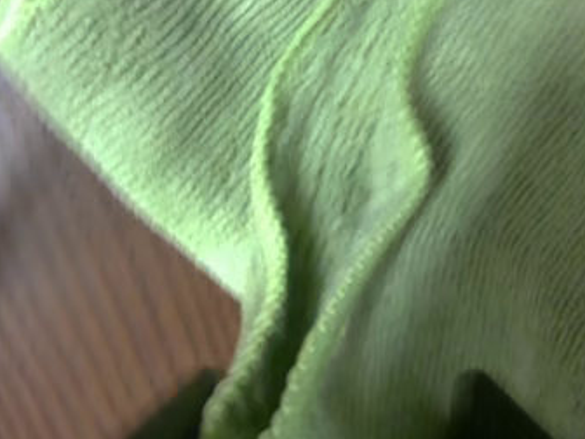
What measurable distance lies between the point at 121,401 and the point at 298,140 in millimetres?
67

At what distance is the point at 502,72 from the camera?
0.111 metres

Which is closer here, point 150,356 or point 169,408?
point 169,408

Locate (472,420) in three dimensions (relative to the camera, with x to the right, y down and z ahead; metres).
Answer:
(0.027, 0.030, 0.082)

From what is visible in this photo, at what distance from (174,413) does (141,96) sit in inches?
2.19

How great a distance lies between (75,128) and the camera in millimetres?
106

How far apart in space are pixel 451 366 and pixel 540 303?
25mm

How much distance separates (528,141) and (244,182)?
59mm

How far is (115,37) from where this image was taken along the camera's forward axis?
100 millimetres

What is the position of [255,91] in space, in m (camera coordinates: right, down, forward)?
(-0.007, -0.024, 0.106)

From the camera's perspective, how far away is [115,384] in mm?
122

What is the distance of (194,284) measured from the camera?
0.120 meters

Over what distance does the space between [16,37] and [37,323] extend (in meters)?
0.054

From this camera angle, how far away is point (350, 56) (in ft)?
0.350

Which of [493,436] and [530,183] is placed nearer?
[493,436]

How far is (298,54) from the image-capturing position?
0.347 ft

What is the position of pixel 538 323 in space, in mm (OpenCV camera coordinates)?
(52, 22, 116)

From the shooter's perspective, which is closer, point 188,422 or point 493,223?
point 188,422

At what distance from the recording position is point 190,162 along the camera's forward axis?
0.352 ft

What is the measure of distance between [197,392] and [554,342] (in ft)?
0.253

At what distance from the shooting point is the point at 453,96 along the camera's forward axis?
110 mm
